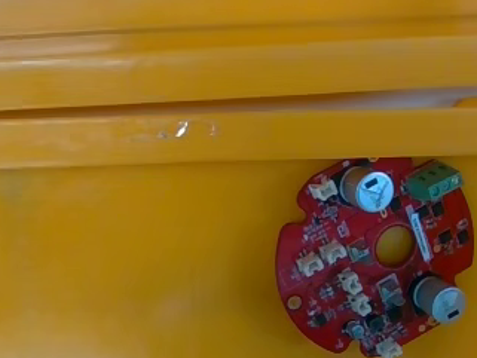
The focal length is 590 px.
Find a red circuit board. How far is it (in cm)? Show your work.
Position in the image: (318, 308)
Endpoints: (321, 345), (407, 188)
Size in the image = √((407 - 321)² + (345 - 188)²) = 179 px
Physical size ≈ 7.6 cm
Distance from the camera = focal length × physical size / size in the image = 590 × 7.6 / 179 = 25.1 cm
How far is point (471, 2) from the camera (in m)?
0.228
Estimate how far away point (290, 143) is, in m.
0.176
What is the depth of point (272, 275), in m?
0.259
